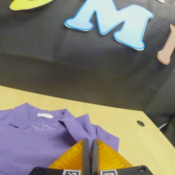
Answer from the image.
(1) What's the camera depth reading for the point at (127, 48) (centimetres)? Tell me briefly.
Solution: Around 45.2 cm.
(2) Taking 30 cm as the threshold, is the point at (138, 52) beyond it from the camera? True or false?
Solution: true
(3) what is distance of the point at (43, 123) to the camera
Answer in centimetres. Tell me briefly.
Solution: Roughly 30.0 cm from the viewpoint.
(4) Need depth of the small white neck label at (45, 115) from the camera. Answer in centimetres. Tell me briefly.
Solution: It's about 34.8 cm away.
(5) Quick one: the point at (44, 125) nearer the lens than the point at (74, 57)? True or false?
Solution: true
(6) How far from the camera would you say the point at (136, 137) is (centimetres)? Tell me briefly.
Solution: It's about 38.9 cm away.
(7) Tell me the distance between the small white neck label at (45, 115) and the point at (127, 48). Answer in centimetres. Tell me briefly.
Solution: approx 48.9 cm
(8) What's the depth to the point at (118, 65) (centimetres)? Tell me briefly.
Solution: Maybe 49.1 cm.
